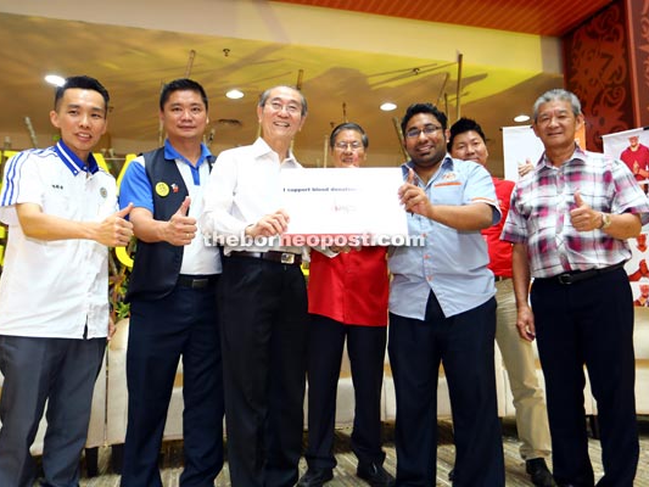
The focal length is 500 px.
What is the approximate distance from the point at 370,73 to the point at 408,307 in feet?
15.4

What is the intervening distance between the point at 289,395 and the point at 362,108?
240 inches

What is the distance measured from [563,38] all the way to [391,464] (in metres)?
5.33

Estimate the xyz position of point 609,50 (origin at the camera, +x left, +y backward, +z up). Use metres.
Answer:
(-2.90, -5.19, 1.97)

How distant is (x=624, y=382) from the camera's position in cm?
200

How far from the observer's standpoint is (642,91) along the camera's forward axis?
483 cm

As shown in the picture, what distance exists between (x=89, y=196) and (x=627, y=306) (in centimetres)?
220

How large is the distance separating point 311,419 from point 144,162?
143 cm

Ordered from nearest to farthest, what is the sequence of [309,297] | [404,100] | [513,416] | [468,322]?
1. [468,322]
2. [309,297]
3. [513,416]
4. [404,100]

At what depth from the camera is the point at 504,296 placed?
8.55 feet

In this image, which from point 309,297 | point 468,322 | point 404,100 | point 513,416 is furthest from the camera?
point 404,100

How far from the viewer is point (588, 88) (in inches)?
215

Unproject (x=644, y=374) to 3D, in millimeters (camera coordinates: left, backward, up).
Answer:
(-2075, -3300, -848)

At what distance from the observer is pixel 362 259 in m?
2.49

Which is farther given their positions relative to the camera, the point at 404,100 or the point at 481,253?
the point at 404,100

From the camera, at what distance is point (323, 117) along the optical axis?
7.79m

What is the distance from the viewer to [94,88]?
2001mm

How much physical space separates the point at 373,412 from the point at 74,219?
1.62 m

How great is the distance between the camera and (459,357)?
1.94 m

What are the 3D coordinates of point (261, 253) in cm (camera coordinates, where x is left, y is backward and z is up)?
(24, -190, -4)

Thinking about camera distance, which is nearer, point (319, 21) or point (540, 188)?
point (540, 188)

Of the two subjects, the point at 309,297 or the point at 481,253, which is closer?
the point at 481,253

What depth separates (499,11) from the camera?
5.31 metres
